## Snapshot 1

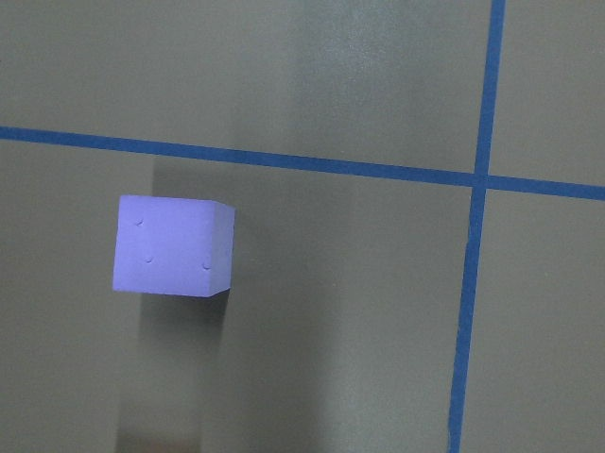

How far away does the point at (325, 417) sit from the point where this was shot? 12.7 inches
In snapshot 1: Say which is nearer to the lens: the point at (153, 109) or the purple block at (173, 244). The purple block at (173, 244)
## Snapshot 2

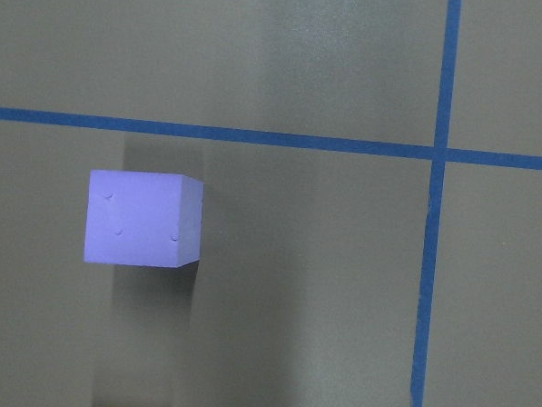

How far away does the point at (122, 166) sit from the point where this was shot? 13.2 inches
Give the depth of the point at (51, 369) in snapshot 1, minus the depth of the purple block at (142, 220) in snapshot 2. 2.5 inches
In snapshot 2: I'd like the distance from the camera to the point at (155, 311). 13.0 inches
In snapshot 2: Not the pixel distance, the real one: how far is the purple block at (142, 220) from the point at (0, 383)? 7.8 inches
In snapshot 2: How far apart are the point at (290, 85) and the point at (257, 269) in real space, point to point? 5.8 inches
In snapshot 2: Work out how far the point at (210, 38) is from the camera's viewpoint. 13.2 inches
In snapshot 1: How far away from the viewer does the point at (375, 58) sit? 13.0 inches
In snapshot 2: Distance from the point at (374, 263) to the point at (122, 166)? 8.4 inches
